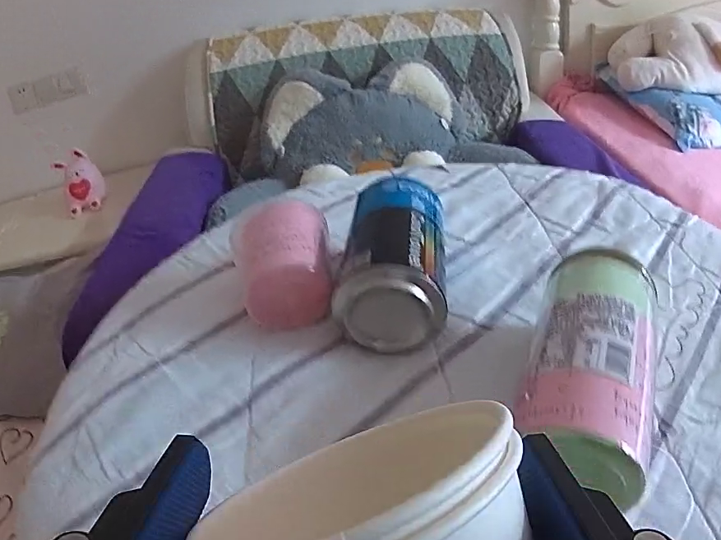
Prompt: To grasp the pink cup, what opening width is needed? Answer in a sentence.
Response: The width across the pink cup works out to 0.05 meters.

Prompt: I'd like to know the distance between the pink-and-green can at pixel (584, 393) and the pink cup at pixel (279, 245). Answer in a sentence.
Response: Between the pink-and-green can at pixel (584, 393) and the pink cup at pixel (279, 245), the distance is 0.19 meters.

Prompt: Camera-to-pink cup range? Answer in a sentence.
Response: The pink cup has a depth from the camera of 0.30 meters.

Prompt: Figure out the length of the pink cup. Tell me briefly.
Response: Tip to tip, the pink cup measures about 0.08 meters.

